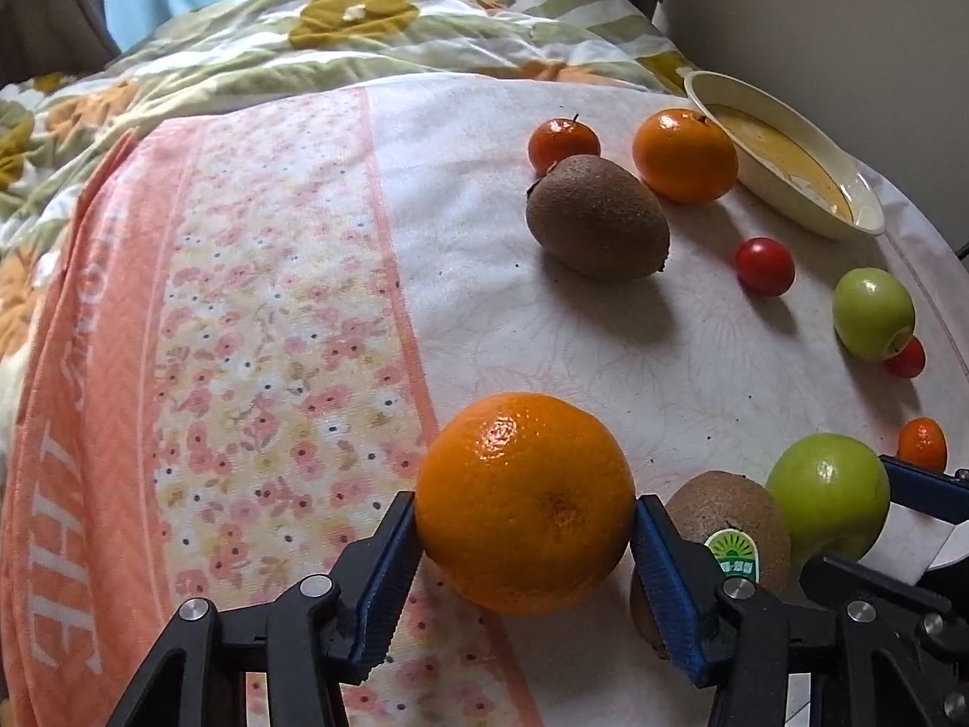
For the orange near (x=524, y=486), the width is 54 millimeters.
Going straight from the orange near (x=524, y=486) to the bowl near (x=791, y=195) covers 252 millimeters.
